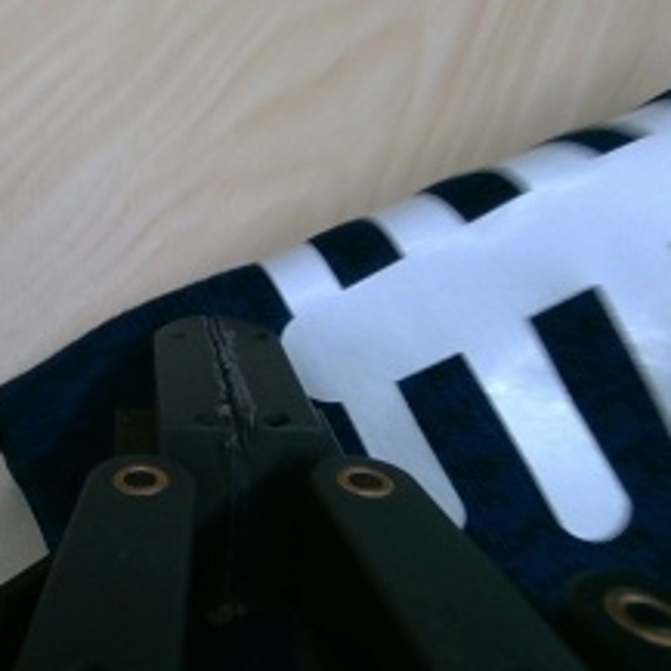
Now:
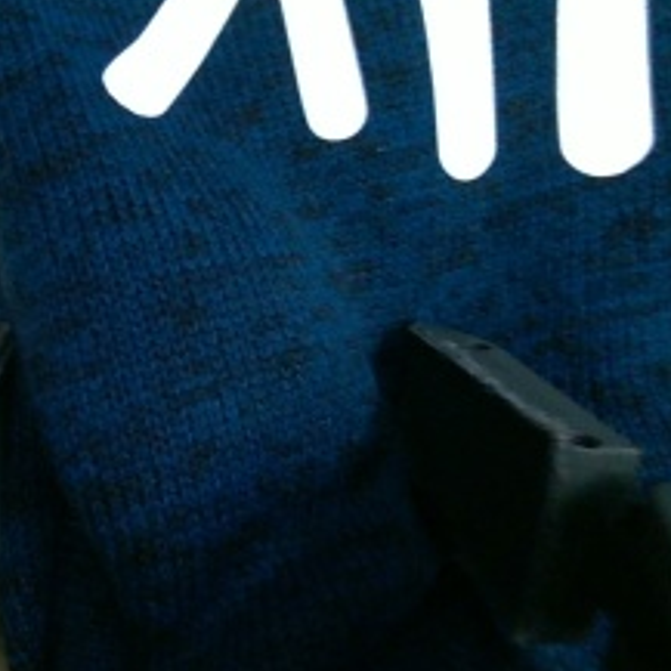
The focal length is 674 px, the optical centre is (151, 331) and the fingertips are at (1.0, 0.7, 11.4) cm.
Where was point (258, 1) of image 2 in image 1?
[248, 279]
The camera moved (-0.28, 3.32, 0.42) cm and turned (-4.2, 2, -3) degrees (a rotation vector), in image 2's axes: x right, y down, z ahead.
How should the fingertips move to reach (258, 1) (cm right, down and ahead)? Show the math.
Match in image 1: (248, 279)
Lens distortion: small
Corrected for the turn = (248, 279) rotated by (4.2, -2, 3) degrees = (229, 234)
Parallax in y = 234 − 1 = 233 px
Pixels from centre = 234 − 331 = -97 px
Depth = (focal length × move down − pixels from centre × move ahead) / parallax = (674 × 3.32 − (-97) × 0.42) / 233 = (2237.68 − (-40.74)) / 233 = 2278.42 / 233 = 9.8 cm
Right of the camera = (x − centre x) × depth / focal length = (258 − 151) × 9.8 / 674 = 1.6 cm
Down from the camera = (y − centre y) × depth / focal length = (1 − 331) × 9.8 / 674 = -4.8 cm
From the fingertips = (right, down, depth) − fingertips = (1.6, -4.8, 9.8) − (1.0, 0.7, 11.4) = (0.6, -5.5, -1.6) cm
Would the fingertips close on that exact spot? no
